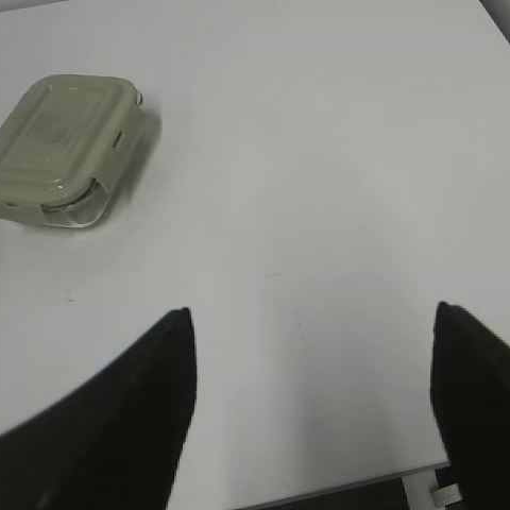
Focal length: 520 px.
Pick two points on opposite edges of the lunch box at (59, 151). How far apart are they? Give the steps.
Actual size ≈ 13.7 cm
Endpoints: (24, 223), (96, 77)
Size in pixels = √((96 - 24)² + (223 - 77)²) = 163 px
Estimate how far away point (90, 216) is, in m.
0.406
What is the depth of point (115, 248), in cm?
41.5
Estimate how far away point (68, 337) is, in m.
0.372
